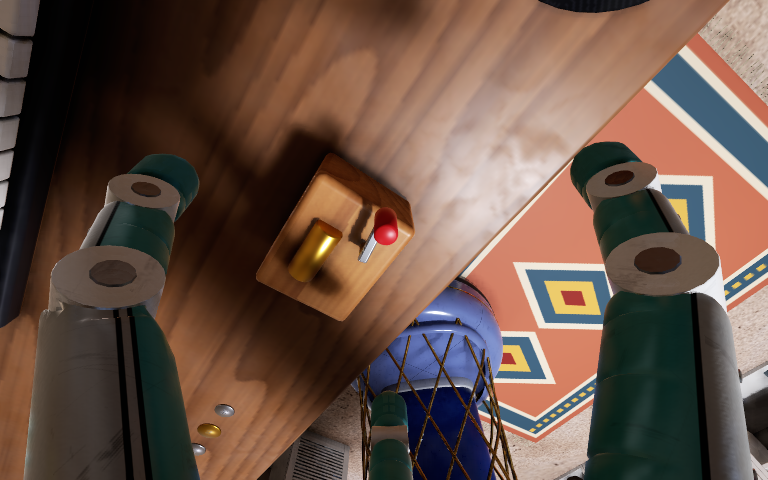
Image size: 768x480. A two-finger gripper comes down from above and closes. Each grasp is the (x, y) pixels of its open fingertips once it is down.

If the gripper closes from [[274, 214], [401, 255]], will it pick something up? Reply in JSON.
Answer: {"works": true}

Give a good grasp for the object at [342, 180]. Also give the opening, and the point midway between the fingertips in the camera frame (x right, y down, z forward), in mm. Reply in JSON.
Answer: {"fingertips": [[275, 207], [389, 272]], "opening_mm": 90, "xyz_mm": [-33, 1, 230]}

